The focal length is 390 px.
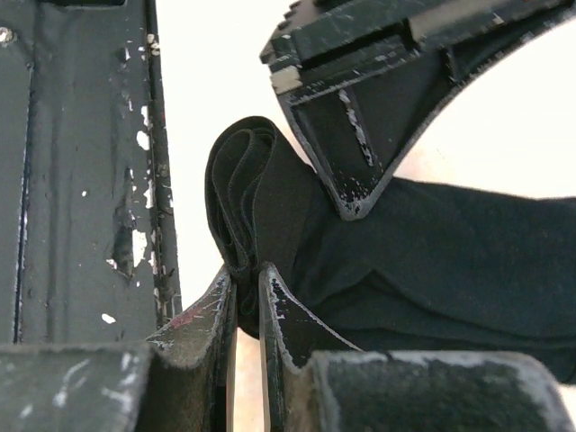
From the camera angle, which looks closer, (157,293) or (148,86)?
(157,293)

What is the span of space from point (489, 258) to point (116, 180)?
0.201 meters

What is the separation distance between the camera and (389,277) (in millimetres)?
197

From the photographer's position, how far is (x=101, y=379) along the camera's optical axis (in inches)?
1.20

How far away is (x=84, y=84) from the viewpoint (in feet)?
0.693

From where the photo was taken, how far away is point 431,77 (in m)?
0.150

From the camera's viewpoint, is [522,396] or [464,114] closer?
[522,396]

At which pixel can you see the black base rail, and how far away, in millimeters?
(59, 180), 189 millimeters

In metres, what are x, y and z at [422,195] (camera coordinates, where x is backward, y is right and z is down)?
(-0.217, 0.073, -0.011)

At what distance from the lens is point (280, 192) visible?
159mm

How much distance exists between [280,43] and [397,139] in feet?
0.232

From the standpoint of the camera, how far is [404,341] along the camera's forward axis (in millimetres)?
191

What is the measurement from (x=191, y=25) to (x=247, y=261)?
17.8 cm

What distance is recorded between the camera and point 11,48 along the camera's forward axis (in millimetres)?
206

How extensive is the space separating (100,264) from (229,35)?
162mm

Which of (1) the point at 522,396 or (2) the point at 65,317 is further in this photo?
(2) the point at 65,317

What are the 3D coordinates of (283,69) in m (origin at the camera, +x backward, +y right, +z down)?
(-0.124, -0.002, -0.046)

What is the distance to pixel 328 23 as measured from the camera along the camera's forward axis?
11.9 centimetres
